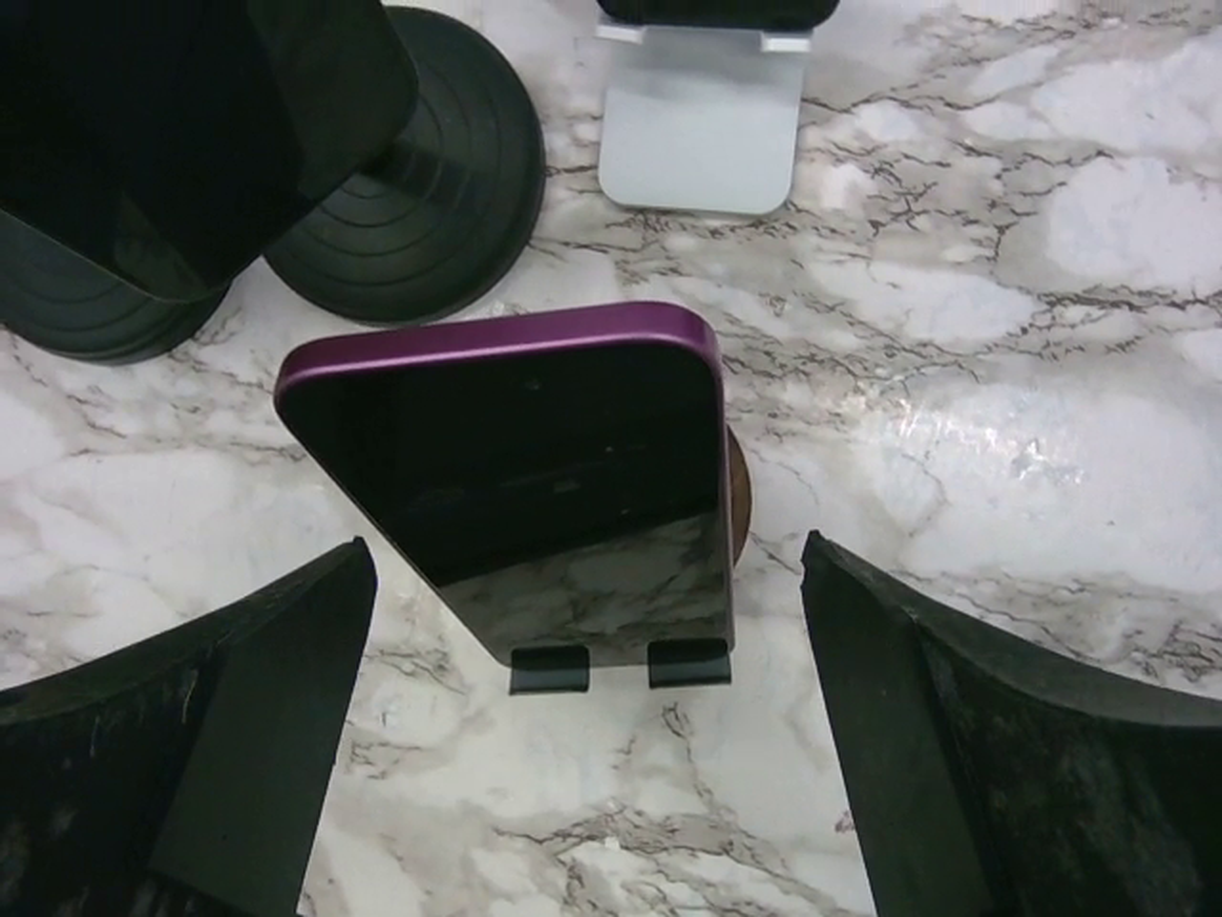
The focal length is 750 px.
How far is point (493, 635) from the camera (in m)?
0.208
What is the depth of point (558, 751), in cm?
27.4
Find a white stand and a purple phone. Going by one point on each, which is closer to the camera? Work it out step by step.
White stand: pixel (701, 113), depth ≈ 25.6 cm
Purple phone: pixel (537, 457), depth ≈ 13.1 cm
Compare the depths: 13.1 < 25.6
Answer: purple phone
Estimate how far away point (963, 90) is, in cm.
25.3
